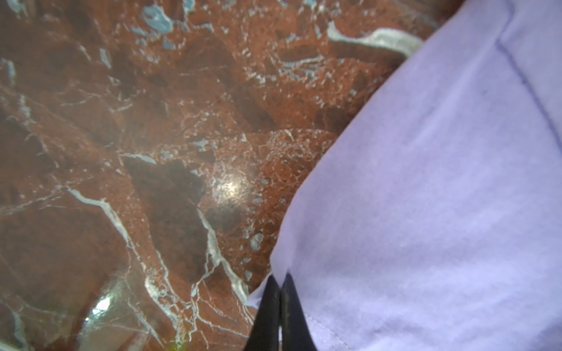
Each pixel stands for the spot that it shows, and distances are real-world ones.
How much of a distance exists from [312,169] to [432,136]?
45 millimetres

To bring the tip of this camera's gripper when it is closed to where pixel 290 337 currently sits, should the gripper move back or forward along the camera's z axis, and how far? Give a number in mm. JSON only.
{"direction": "back", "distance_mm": 34}

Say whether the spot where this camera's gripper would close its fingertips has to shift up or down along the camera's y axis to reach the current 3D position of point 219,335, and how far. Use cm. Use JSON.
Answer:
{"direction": "down", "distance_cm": 3.3}

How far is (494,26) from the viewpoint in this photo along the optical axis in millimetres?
62

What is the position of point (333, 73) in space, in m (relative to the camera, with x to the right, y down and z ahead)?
(0.019, -0.034, 0.071)

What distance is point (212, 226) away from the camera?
0.092 meters

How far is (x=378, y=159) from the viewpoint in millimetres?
76

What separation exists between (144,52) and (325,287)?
11.9 centimetres

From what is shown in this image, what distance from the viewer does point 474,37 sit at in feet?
0.207

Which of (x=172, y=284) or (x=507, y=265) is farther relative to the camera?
(x=172, y=284)

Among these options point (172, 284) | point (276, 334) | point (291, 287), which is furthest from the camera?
point (172, 284)

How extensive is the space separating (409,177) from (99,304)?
171 millimetres

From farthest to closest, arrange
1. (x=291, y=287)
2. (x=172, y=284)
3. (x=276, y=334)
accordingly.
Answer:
(x=172, y=284)
(x=291, y=287)
(x=276, y=334)

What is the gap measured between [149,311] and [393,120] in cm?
15.1

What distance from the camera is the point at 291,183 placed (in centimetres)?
8.3

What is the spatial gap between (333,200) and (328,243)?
0.062 feet

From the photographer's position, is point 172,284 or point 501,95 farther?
point 172,284

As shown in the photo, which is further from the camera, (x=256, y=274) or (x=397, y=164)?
(x=256, y=274)

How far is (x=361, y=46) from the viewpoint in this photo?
2.67 inches

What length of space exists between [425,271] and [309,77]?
0.090 metres

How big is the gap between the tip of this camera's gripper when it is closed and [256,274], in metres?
0.012

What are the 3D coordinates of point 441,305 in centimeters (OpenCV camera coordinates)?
(7.3, 5.5, 8.9)

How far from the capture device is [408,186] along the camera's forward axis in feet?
0.254

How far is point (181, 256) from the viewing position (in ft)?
0.320

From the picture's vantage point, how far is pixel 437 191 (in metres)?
0.077

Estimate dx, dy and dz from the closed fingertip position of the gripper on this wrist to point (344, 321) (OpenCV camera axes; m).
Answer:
(0.033, 0.017, 0.003)

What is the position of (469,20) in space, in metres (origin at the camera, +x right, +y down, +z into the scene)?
(0.060, -0.046, 0.062)
